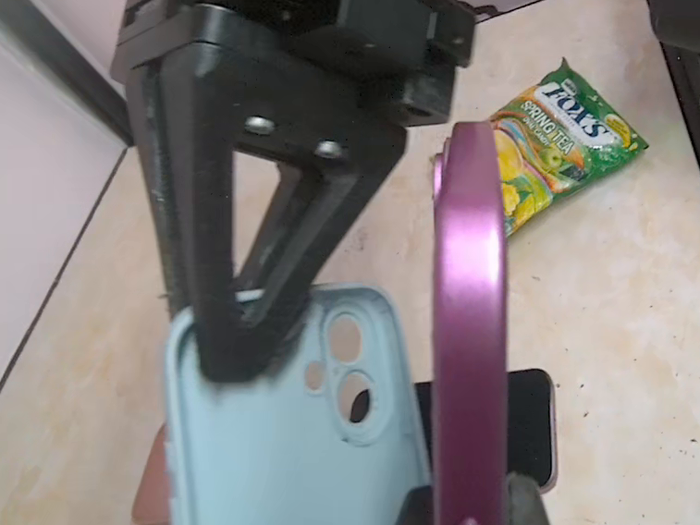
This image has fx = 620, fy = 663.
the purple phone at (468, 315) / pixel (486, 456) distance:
1.4 centimeters
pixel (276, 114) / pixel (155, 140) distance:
3.7 centimeters
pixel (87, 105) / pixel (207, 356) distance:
85.5 centimeters
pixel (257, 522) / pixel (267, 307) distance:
4.9 centimeters
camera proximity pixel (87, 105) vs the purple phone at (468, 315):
the purple phone at (468, 315)
